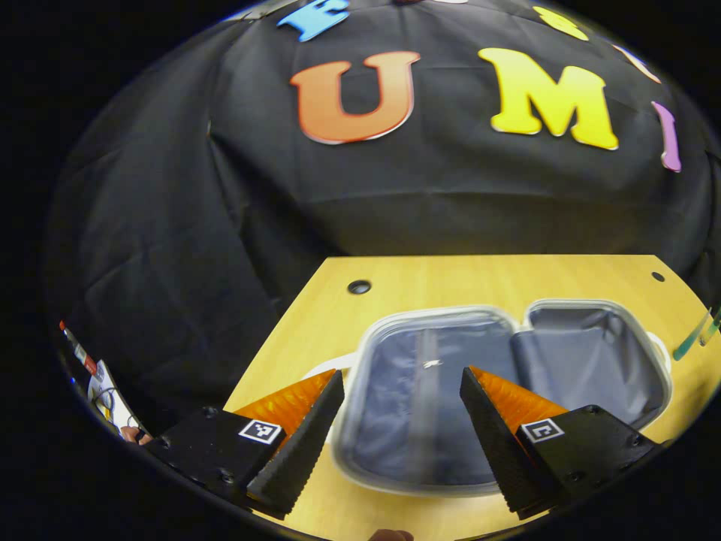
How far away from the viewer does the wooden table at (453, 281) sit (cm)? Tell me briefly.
The camera is separated from the wooden table at (453, 281) by 42.0 centimetres.
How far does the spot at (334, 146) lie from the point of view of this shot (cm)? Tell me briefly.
The spot at (334, 146) appears at a camera distance of 45.0 centimetres.
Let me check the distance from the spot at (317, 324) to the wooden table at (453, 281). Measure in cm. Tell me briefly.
The distance of the spot at (317, 324) from the wooden table at (453, 281) is about 26.0 centimetres.
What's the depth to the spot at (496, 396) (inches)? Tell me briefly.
The range from the camera to the spot at (496, 396) is 3.5 inches.
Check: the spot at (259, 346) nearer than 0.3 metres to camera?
No
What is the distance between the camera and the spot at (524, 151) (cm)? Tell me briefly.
Along the camera's viewing axis, the spot at (524, 151) is 34.4 centimetres out.
